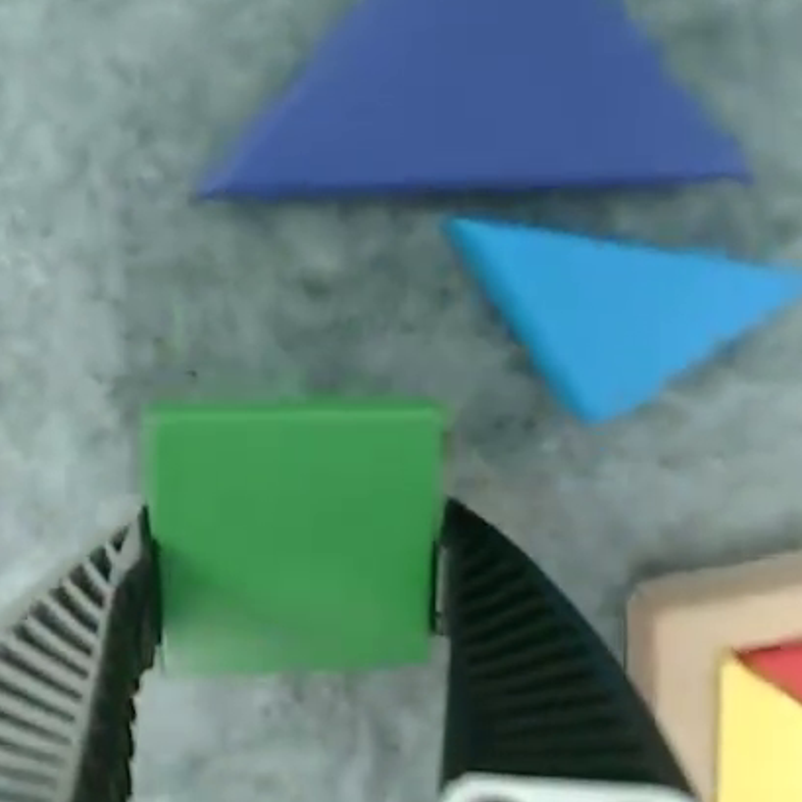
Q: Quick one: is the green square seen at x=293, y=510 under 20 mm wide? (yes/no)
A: no
